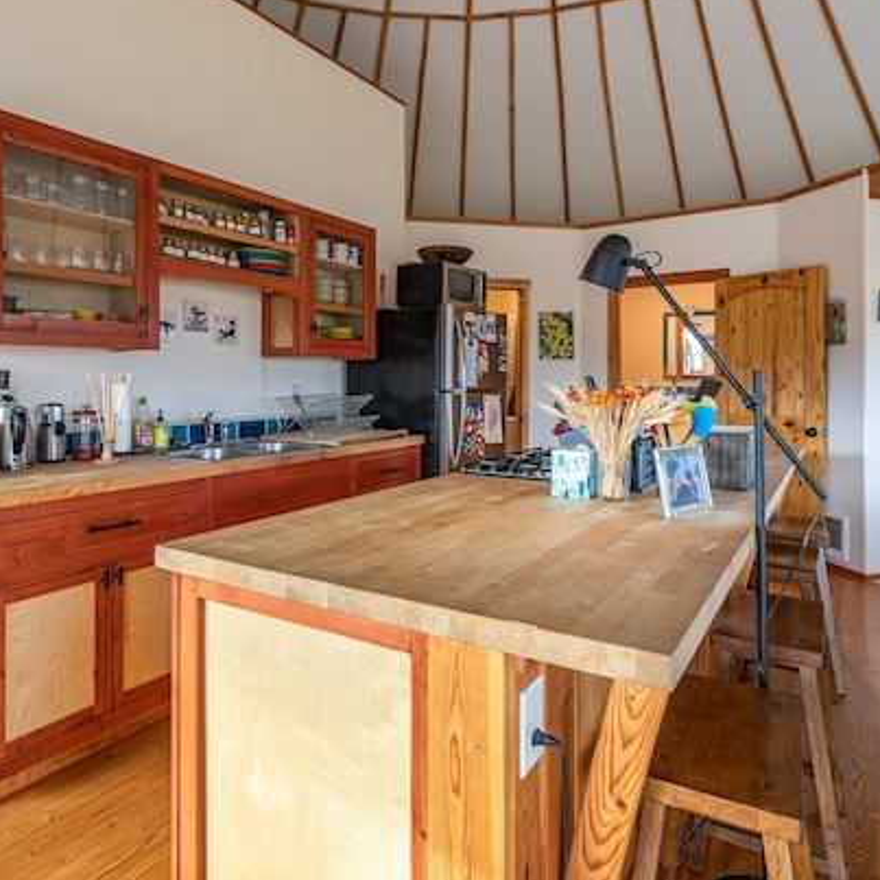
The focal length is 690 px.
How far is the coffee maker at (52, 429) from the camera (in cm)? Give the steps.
Endpoints: (51, 402), (51, 463)
Real size: about 22.1 cm
Size in the image = 463 - 402 = 61 px
Depth = focal length * real size / size in the image = 690 * 22.1 / 61 = 250.0 cm
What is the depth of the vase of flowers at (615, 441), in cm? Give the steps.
Endpoints: (542, 407), (678, 407)
Real size: about 34.2 cm
Size in the image = 678 - 542 = 136 px
Depth = focal length * real size / size in the image = 690 * 34.2 / 136 = 173.5 cm
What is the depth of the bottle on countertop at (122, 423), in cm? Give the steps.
Endpoints: (122, 394), (122, 454)
Real size: about 23.8 cm
Size in the image = 454 - 394 = 60 px
Depth = focal length * real size / size in the image = 690 * 23.8 / 60 = 273.7 cm
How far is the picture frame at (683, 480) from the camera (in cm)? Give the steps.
Endpoints: (676, 445), (689, 513)
Real size: about 16.0 cm
Size in the image = sqrt((689 - 676)^2 + (513 - 445)^2) = 69 px
Depth = focal length * real size / size in the image = 690 * 16.0 / 69 = 160.0 cm
